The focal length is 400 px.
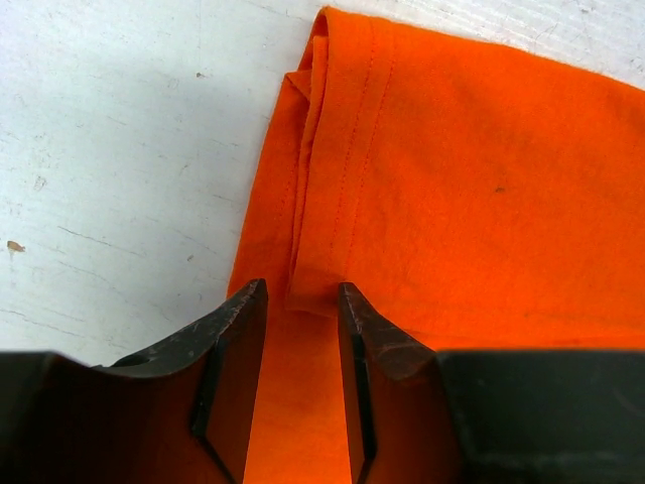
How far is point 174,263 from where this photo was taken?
0.160 meters

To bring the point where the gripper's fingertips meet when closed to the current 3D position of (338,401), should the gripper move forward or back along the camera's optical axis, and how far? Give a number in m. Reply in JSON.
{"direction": "forward", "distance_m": 0.022}

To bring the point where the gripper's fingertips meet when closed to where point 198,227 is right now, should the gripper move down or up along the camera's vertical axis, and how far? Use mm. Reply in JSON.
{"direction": "up", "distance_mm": 24}

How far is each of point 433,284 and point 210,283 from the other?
0.090 m

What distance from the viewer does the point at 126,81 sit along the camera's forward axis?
0.145 metres

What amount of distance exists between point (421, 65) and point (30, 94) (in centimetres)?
14.4

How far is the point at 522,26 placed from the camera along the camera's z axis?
14.1 cm

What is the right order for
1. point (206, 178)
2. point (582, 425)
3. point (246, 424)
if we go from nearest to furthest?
point (582, 425) < point (246, 424) < point (206, 178)

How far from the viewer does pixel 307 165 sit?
0.148 metres

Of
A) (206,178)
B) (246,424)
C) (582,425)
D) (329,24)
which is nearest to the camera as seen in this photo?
(582,425)

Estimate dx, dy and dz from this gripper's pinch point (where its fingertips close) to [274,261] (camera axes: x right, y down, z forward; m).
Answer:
(-0.011, -0.011, 0.007)

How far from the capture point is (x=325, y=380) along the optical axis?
169 millimetres

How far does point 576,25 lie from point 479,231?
0.265 feet

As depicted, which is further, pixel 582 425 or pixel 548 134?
pixel 548 134

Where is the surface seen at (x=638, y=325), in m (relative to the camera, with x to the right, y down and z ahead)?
(0.135, 0.033, 0.163)

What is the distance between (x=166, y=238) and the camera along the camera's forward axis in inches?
6.21

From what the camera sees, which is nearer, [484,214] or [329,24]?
[329,24]

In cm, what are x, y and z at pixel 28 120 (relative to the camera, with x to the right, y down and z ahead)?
(-10.8, -4.7, 14.8)

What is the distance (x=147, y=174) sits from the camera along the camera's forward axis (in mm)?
152

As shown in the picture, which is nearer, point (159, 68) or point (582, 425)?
point (582, 425)

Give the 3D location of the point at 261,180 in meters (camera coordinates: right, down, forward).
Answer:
(-0.020, -0.024, 0.150)

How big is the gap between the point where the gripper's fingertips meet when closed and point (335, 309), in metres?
0.019

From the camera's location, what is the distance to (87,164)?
0.497ft

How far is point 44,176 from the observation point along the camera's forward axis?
152 mm

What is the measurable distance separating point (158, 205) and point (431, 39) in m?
0.118

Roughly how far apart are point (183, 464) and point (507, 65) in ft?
0.512

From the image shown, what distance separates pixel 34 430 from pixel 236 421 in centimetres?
6.4
